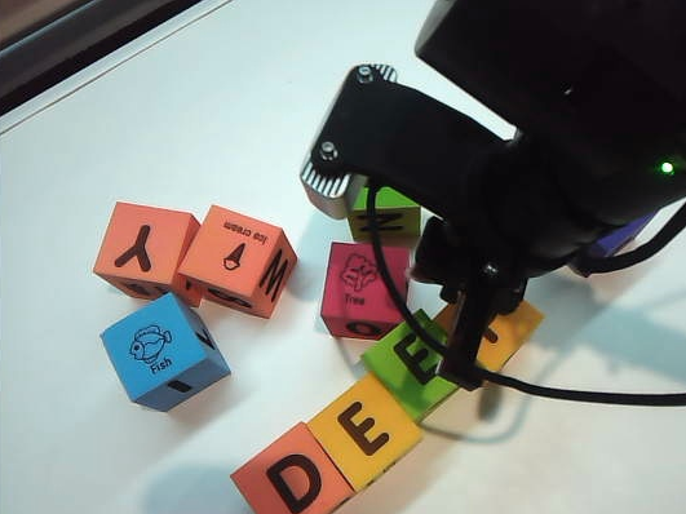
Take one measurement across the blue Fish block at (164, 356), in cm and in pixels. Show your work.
Actual span ≈ 6.6 cm
Edges: (137, 310), (188, 397)
Apparent span = sqrt((188 - 137)^2 + (397 - 310)^2) = 101 px
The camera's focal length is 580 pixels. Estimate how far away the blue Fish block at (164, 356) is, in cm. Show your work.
Depth = focal length * actual span / apparent span = 580 * 6.6 / 101 = 37.9 cm
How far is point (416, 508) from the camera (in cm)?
37.9
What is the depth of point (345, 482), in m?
0.336
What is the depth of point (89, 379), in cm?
40.5
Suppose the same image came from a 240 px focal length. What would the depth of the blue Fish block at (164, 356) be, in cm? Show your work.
Depth = focal length * actual span / apparent span = 240 * 6.6 / 101 = 15.7 cm
